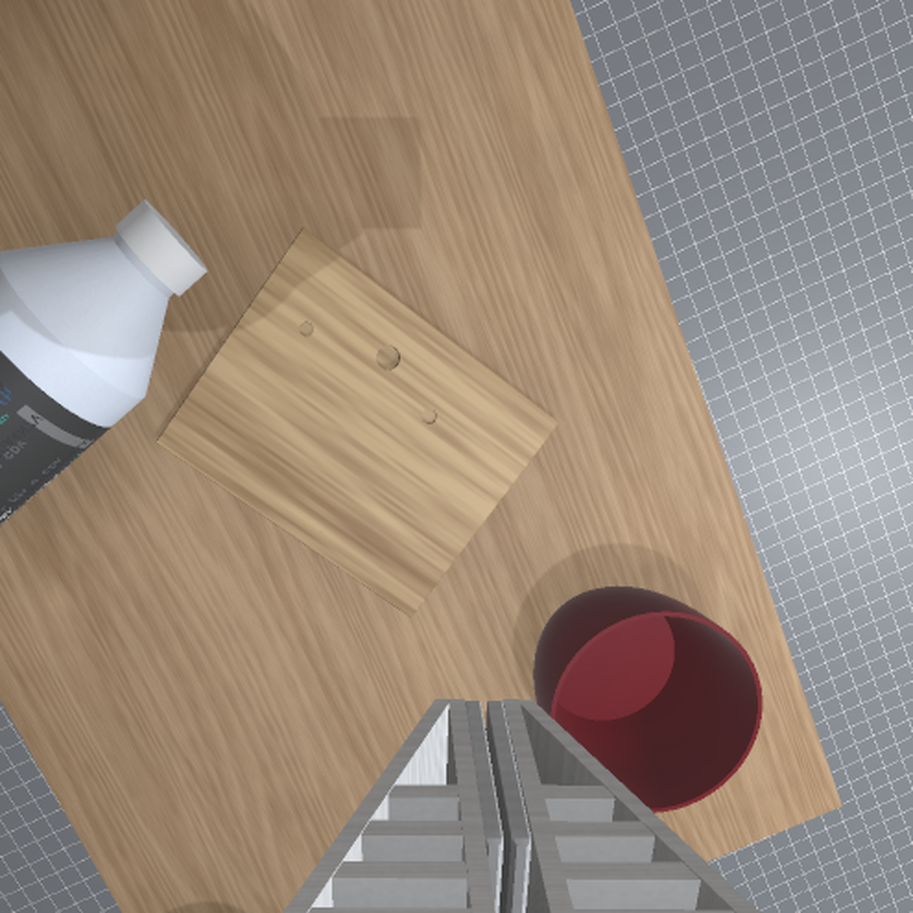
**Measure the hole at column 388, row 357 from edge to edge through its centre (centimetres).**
1

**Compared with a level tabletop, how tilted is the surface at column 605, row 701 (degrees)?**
0

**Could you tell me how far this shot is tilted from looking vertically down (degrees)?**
10

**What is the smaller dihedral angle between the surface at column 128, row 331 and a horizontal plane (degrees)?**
53

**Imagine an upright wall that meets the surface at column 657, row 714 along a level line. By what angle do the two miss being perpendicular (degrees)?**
73

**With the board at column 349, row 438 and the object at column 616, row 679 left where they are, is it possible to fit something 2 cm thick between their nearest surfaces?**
yep

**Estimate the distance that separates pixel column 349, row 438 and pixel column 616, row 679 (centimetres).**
16

